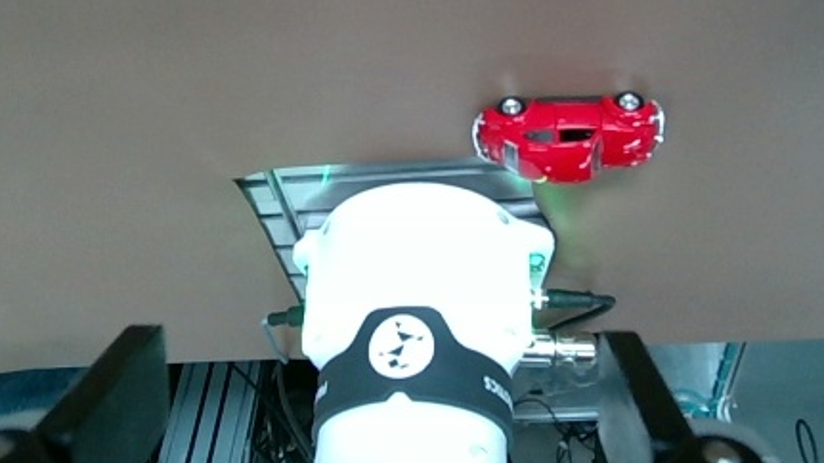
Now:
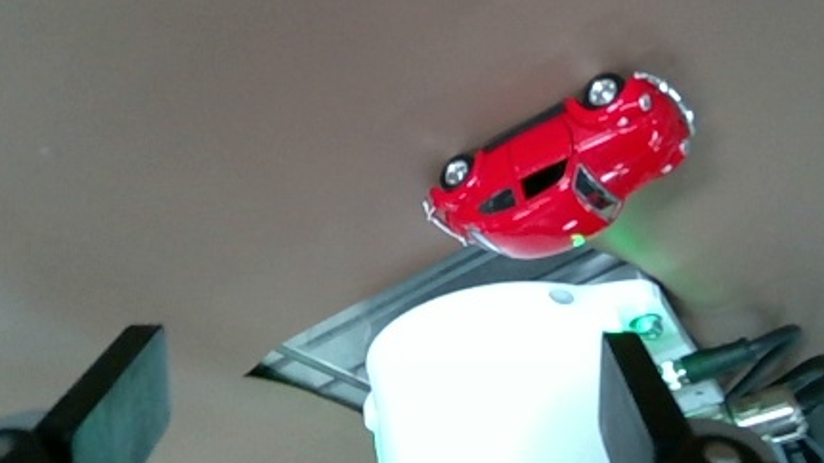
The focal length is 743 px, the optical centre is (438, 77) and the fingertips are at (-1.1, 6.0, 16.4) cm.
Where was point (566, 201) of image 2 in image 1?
[580, 155]
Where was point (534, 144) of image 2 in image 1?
[574, 112]
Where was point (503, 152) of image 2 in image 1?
[551, 108]
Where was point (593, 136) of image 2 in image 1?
[615, 124]
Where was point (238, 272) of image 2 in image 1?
[305, 103]
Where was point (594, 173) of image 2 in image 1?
[604, 146]
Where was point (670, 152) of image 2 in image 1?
[640, 155]
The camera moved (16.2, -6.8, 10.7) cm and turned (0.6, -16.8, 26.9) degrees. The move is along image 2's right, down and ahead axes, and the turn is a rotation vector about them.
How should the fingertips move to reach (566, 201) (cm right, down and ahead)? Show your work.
Same point in image 1: (580, 155)
Lens distortion: small
Without the rotation = (580, 155) rotated by (-0.6, 16.8, -26.9) degrees = (844, 36)
Parallax in x = 844 - 566 = 278 px
Pixels from centre = 844 - 438 = 406 px
Depth = (focal length * move right - pixels from centre * move ahead) / parallax = (743 * 16.2 - 406 * 10.7) / 278 = (12036.6 - 4344.2) / 278 = 7692.4 / 278 = 27.7 cm
Right of the camera = (x - centre x) * depth / focal length = (566 - 438) * 27.7 / 743 = 4.8 cm
Down from the camera = (y - centre y) * depth / focal length = (201 - 77) * 27.7 / 743 = 4.6 cm
Offset = (right, down, depth) - fingertips = (4.8, 4.6, 27.7) - (-1.1, 6.0, 16.4) = (5.9, -1.4, 11.3) cm
Between the fingers? no
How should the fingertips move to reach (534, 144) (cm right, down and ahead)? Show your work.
Same point in image 1: (574, 112)
Lens distortion: small
Without the rotation = (574, 112) rotated by (-0.6, 16.8, -26.9) degrees = (814, -3)
Parallax in x = 814 - 534 = 280 px
Pixels from centre = 814 - 438 = 376 px
Depth = (focal length * move right - pixels from centre * move ahead) / parallax = (743 * 16.2 - 376 * 10.7) / 280 = (12036.6 - 4023.2) / 280 = 8013.4 / 280 = 28.6 cm
Right of the camera = (x - centre x) * depth / focal length = (534 - 438) * 28.6 / 743 = 3.7 cm
Down from the camera = (y - centre y) * depth / focal length = (144 - 77) * 28.6 / 743 = 2.6 cm
Offset = (right, down, depth) - fingertips = (3.7, 2.6, 28.6) - (-1.1, 6.0, 16.4) = (4.8, -3.4, 12.2) cm
Between the fingers? no
